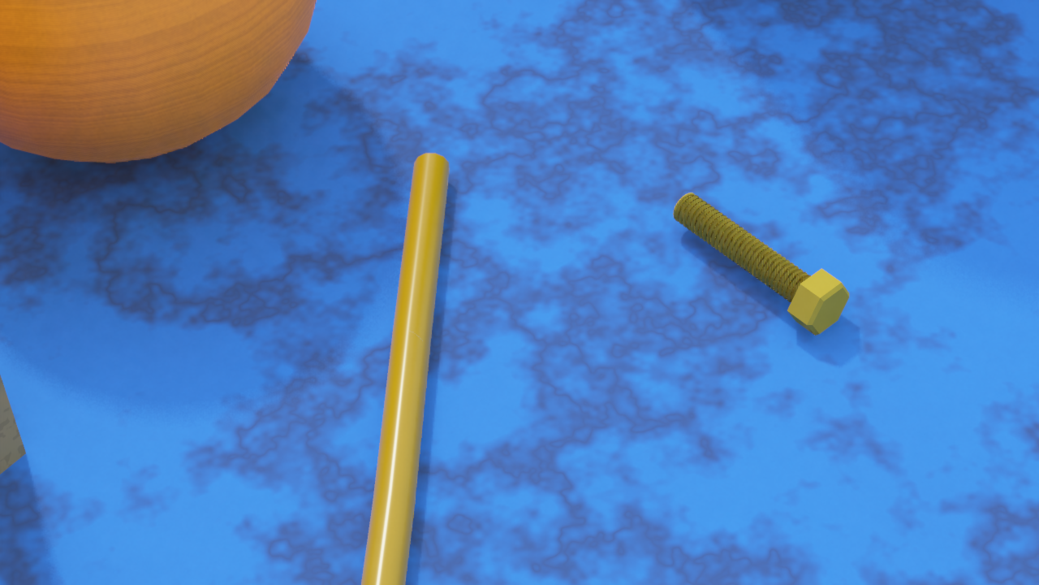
**Question:** What is the Euclidean distance between the point at x=205, y=97 and the bolt at x=766, y=265? Reply in plain English.
**Answer:** 102 millimeters or so.

**Question:** What is the Euclidean distance between the point at x=126, y=97 and the point at x=892, y=179? Reply in plain English.
**Answer:** 140 millimeters or so.

**Question:** What is the Euclidean distance between the point at x=715, y=499 and the point at x=382, y=395? Reply in plain English.
**Answer:** 59 millimeters or so.

**Question:** What is the Euclidean distance between the point at x=183, y=78 and the point at x=838, y=193? Reply in plain English.
**Answer:** 120 millimeters or so.

**Question:** What depth does the camera see the point at x=183, y=78 at? Reply in plain English.
**Answer:** Roughly 330 millimeters from the viewpoint.

**Question:** From the camera, how far is the point at x=715, y=499? Reply in plain English.
**Answer:** 309 millimeters, roughly.

**Question:** What distance is the bolt at x=766, y=265 from the camera at? Reply in plain English.
**Answer:** 336 millimeters from the camera.

**Question:** The point at x=838, y=193 is how far from the camera? Reply in plain English.
**Answer:** Approximately 357 millimeters.

